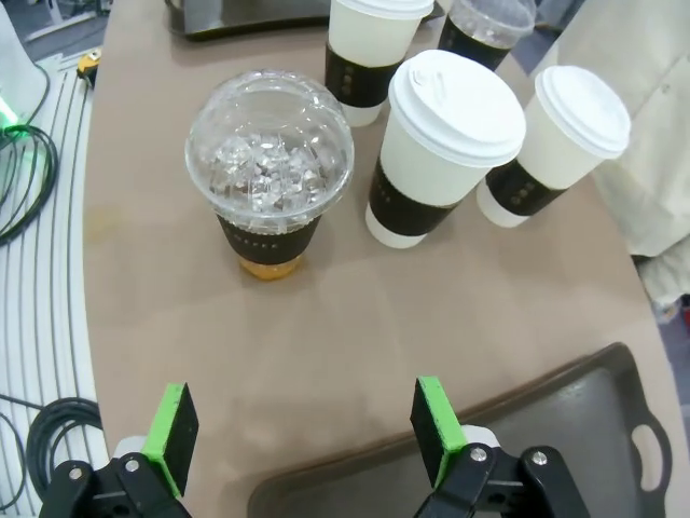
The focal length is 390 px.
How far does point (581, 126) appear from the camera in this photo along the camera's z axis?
0.749 ft

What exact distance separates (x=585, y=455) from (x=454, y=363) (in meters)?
0.176

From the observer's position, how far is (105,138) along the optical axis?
351mm

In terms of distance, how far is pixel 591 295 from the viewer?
369 millimetres

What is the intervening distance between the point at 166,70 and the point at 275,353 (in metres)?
0.358

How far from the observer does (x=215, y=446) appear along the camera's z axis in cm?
26.9

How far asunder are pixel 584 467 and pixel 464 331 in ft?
0.633

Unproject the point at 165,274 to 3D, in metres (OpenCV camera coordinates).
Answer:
(-0.155, 0.005, 0.312)

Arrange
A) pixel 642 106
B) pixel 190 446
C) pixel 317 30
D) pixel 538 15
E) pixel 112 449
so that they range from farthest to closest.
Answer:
pixel 538 15 → pixel 317 30 → pixel 642 106 → pixel 112 449 → pixel 190 446

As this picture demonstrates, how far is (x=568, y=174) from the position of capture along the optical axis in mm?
274

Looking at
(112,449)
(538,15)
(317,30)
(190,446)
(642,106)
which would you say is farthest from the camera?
(538,15)

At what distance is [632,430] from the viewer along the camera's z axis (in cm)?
31.0

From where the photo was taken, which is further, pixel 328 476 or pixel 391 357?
pixel 391 357

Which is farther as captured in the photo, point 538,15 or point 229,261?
point 538,15

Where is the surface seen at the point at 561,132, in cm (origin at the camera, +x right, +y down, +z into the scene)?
(15.6, -9.9, 24.1)

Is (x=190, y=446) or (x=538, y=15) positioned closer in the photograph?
(x=190, y=446)

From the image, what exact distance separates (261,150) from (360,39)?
0.559 ft

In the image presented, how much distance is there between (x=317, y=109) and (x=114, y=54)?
0.410 metres

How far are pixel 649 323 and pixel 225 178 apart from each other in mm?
482

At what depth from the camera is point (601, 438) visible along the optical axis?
12.15 inches

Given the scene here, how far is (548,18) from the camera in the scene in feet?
6.673

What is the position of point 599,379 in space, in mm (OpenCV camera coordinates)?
(261, 113, 331)

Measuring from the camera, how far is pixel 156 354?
28.7 centimetres
